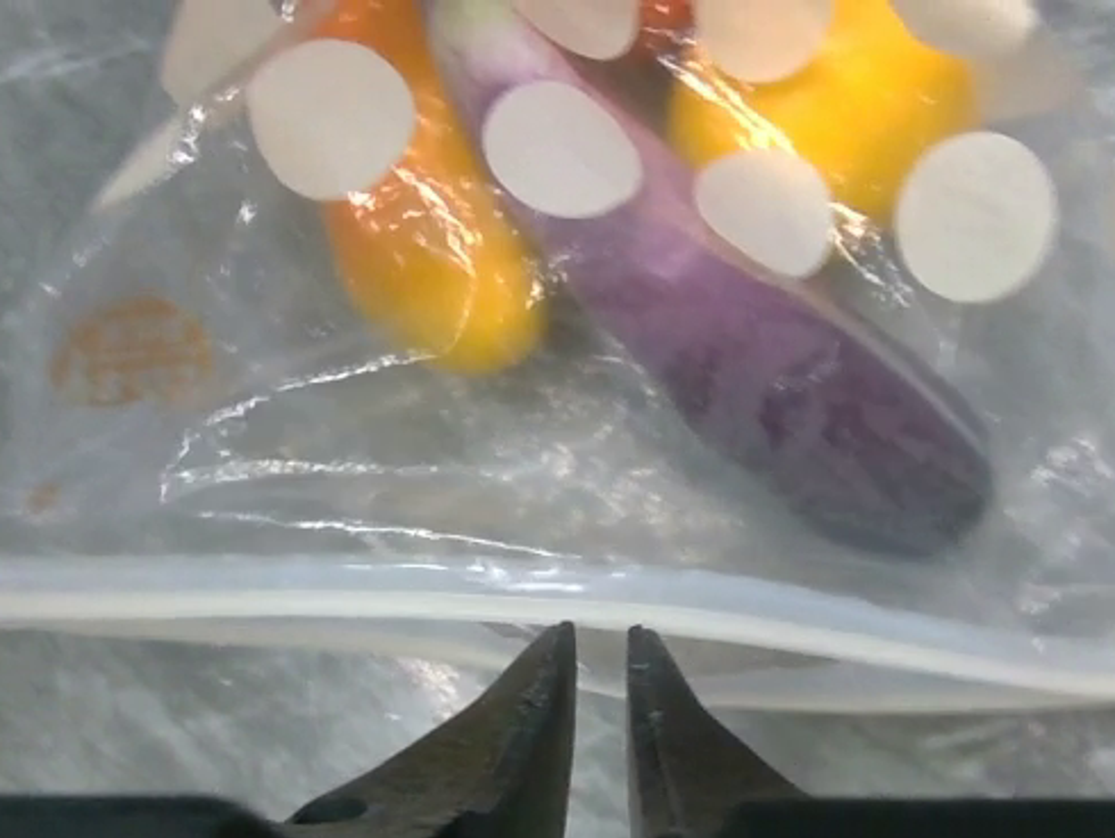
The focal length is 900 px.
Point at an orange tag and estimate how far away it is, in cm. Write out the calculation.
Position in the image: (139, 351)
Edges: (131, 299), (131, 404)
Apparent size = 404 − 299 = 105 px
Actual size ≈ 2.9 cm
Depth = focal length × actual size ÷ apparent size = 900 × 2.9 ÷ 105 = 24.9 cm
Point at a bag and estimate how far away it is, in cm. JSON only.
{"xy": [433, 433], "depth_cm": 23.1}
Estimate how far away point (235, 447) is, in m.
0.233
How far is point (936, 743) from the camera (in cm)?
22.5
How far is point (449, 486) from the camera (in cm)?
22.9
